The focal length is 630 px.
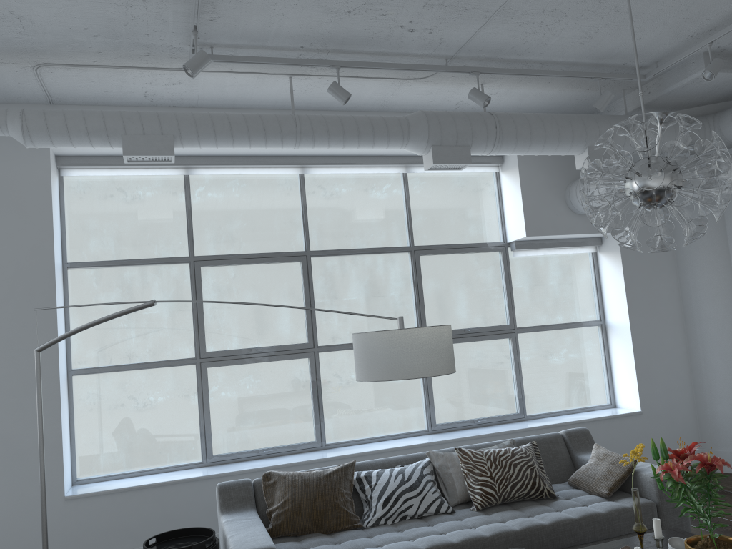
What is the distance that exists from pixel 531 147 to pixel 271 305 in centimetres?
265

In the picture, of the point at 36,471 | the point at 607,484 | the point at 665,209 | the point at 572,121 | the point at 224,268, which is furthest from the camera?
the point at 224,268

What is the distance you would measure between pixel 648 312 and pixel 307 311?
3.04 m

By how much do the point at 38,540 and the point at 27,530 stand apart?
96 millimetres

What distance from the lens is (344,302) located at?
74.7 ft

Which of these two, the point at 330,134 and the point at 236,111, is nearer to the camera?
the point at 330,134

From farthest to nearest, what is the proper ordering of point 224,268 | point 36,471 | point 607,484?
point 224,268 → point 36,471 → point 607,484

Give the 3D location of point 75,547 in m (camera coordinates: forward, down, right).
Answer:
(4.10, 1.76, -1.88)

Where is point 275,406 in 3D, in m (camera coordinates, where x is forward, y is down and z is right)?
(20.30, 4.22, -2.90)

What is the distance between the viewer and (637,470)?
370 cm

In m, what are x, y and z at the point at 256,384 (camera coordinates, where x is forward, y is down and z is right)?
(19.79, 3.45, -3.40)

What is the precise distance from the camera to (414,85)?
4611mm

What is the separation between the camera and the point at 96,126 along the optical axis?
377cm

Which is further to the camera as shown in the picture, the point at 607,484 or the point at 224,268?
the point at 224,268

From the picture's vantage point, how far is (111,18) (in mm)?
3329

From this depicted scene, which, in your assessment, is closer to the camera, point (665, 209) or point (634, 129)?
point (665, 209)

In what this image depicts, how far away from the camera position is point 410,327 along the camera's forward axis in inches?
956

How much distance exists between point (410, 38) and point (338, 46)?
443mm

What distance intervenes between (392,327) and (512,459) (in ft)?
65.0

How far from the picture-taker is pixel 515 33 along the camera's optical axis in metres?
3.93

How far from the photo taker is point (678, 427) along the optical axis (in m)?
5.58

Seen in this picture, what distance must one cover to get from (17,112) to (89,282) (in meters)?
14.2

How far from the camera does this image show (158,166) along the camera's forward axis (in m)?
4.76
